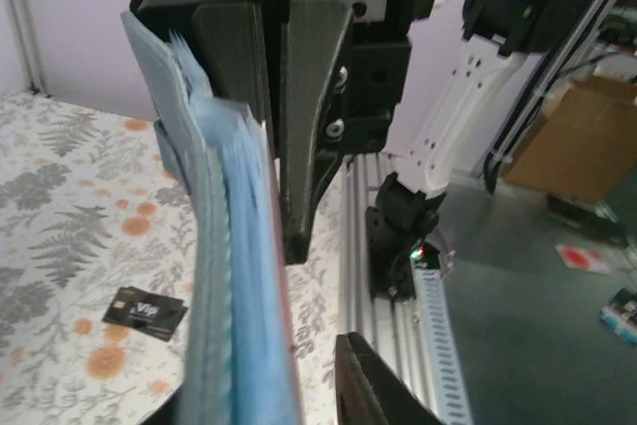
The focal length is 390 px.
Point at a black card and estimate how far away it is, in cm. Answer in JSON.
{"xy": [144, 311], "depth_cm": 48.3}
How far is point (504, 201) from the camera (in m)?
0.828
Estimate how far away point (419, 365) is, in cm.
49.7
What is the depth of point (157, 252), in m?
0.557
